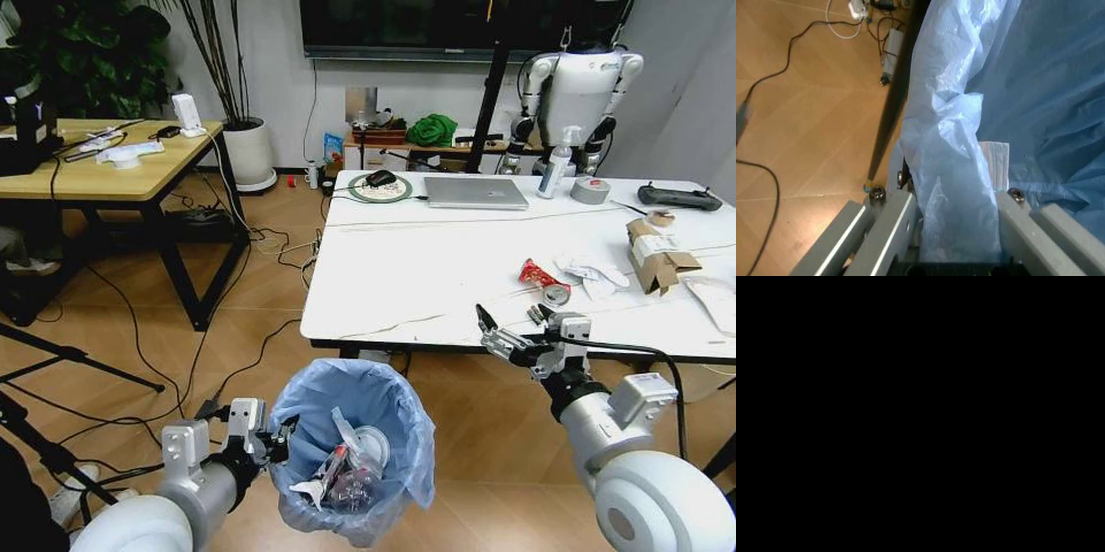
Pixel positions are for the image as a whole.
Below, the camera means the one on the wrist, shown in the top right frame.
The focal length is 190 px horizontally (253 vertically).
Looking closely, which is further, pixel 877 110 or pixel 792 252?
pixel 877 110

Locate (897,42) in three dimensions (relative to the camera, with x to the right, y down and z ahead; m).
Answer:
(-0.129, -0.414, 1.060)

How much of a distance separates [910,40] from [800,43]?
2.798 feet

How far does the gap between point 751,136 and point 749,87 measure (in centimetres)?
17.9

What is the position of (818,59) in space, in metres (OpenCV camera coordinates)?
(-0.507, -0.296, 0.927)

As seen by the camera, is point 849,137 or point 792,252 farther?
point 849,137

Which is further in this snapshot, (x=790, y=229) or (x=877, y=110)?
(x=877, y=110)

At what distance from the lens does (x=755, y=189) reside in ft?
2.226

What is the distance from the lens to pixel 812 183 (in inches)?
29.16

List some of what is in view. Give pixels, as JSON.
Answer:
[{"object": "light-blue bag", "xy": [953, 172]}]

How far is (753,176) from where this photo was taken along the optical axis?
0.690m

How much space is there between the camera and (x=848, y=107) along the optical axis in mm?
894

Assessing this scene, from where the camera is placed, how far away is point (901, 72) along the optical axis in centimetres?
38.6

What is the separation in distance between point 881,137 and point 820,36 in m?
0.729

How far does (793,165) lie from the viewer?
2.433 feet

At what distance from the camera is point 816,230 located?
0.695 m

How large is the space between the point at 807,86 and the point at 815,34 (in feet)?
0.803

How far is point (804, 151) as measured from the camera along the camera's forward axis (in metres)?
0.772
